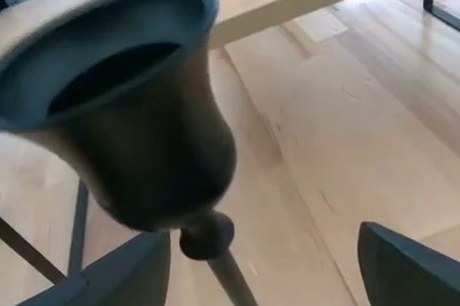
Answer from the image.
Relative to the jaws, the side-to-side position of the cup at (115, 101) is 2.2 centimeters left.
